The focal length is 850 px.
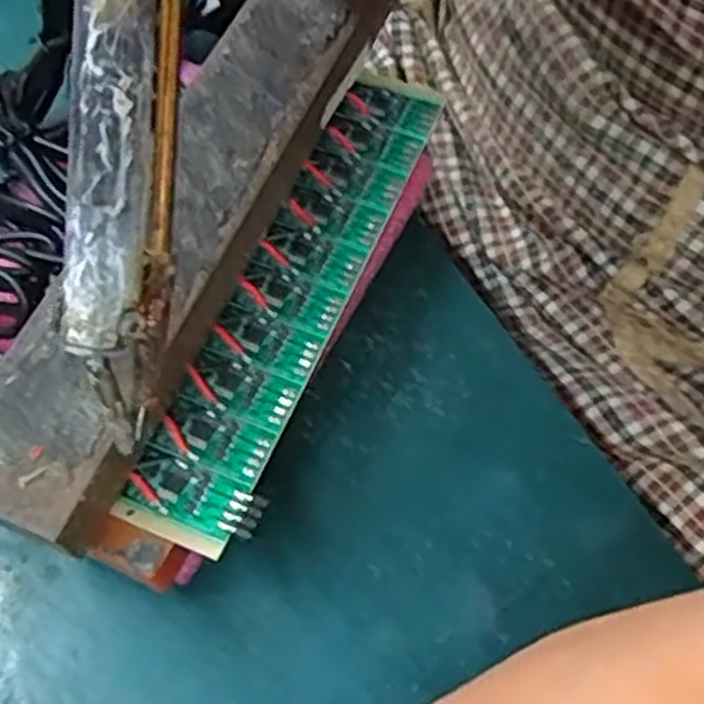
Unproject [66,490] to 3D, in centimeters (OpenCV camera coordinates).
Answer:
(-5.6, 2.7, 16.9)

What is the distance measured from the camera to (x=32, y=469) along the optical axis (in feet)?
0.561

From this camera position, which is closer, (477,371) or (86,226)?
(86,226)

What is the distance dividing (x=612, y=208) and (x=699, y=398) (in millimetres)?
79

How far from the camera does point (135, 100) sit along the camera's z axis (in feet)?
0.455

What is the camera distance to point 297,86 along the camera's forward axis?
0.213 metres

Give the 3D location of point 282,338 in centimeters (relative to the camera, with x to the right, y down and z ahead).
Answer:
(-1.7, -0.4, 20.9)

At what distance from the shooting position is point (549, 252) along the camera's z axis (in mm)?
334

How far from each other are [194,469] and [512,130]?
0.200 metres

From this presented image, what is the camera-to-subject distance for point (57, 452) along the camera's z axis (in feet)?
0.565

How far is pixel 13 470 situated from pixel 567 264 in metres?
0.224

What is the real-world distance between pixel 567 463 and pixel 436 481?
1.32 inches

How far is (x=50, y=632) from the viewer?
208mm

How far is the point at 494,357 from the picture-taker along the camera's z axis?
0.766 ft

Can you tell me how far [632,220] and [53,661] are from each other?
0.748 ft

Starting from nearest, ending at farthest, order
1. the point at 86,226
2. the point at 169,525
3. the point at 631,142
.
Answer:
the point at 86,226 < the point at 169,525 < the point at 631,142

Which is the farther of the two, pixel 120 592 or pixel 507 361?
pixel 507 361

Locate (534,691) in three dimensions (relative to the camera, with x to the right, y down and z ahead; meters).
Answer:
(0.028, 0.052, 0.135)

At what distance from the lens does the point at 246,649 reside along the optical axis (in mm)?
205

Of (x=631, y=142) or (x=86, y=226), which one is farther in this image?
(x=631, y=142)

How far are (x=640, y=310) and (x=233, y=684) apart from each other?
0.643ft

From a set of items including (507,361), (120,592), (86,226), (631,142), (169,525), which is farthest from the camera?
(631,142)

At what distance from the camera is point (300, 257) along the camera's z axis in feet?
0.721
